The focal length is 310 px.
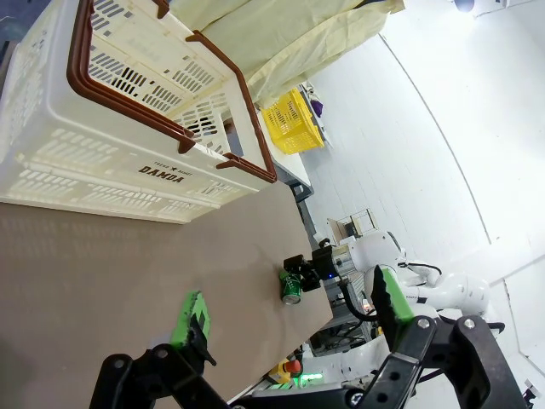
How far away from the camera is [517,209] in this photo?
11.076 ft

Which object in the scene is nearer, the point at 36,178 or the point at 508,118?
the point at 36,178

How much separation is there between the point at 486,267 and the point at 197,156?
4536mm

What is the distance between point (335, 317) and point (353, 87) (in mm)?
3491

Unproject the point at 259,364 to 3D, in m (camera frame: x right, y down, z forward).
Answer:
(-0.031, 0.332, 0.606)

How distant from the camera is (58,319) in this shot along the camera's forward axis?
27.4 centimetres

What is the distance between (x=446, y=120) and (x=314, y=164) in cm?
216.2

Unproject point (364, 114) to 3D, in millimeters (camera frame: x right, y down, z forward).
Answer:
(1384, -1459, 4438)

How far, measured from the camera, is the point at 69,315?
0.956 feet

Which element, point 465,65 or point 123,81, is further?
point 465,65

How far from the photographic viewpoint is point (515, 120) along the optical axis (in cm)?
337.1

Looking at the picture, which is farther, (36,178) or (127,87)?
(127,87)

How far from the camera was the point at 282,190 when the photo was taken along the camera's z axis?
1246 mm

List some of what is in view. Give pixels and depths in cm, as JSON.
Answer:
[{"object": "can", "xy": [291, 289], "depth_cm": 83.4}, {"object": "basket", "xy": [103, 163], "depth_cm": 28.1}]

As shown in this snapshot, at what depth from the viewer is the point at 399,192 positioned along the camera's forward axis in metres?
4.18

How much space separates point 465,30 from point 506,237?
3.28m

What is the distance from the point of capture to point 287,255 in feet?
3.33

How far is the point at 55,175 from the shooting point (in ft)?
0.87
